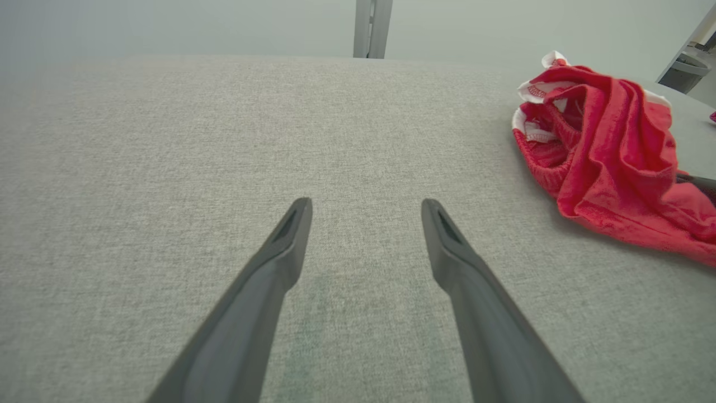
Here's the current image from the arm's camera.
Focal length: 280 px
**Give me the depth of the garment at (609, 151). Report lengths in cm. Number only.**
16.0

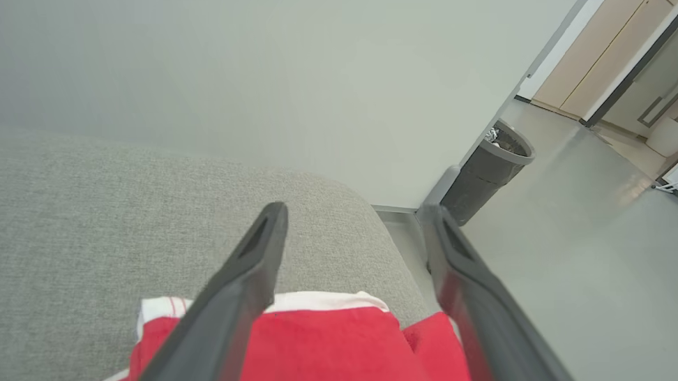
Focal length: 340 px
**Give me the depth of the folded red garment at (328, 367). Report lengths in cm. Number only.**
15.9

